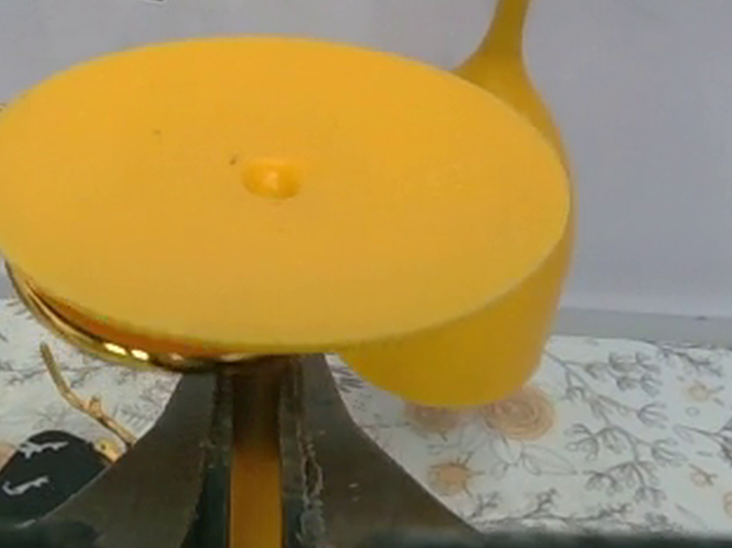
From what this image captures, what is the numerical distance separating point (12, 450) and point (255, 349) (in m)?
0.385

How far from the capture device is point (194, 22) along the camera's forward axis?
0.431 metres

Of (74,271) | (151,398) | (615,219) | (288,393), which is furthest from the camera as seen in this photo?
(615,219)

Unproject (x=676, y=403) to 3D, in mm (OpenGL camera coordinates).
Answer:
(155, -65, -484)

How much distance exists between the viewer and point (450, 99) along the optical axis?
13.2 centimetres

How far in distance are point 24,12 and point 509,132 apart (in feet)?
1.212

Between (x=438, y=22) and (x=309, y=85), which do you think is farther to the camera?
(x=438, y=22)

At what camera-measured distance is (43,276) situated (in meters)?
0.092

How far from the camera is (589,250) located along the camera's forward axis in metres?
0.522

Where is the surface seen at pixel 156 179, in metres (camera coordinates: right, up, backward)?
(-0.025, 0.011, -0.109)

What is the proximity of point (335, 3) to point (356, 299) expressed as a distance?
0.354 meters

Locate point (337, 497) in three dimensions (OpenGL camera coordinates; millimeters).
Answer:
(-3, -21, -87)

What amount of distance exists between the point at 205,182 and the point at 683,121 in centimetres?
40.2

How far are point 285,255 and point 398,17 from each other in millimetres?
351

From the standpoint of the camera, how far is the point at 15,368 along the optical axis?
18.53 inches

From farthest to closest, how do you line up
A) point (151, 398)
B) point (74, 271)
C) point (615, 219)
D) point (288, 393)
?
1. point (615, 219)
2. point (151, 398)
3. point (288, 393)
4. point (74, 271)

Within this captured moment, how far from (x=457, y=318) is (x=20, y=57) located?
16.11 inches

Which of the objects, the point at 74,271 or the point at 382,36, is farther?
the point at 382,36

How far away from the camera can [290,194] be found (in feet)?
0.361

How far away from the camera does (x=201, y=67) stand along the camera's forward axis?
13.2 centimetres

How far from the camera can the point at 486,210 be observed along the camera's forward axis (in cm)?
11.1

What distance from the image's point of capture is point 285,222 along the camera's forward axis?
10.6 cm

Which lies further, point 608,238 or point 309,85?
point 608,238
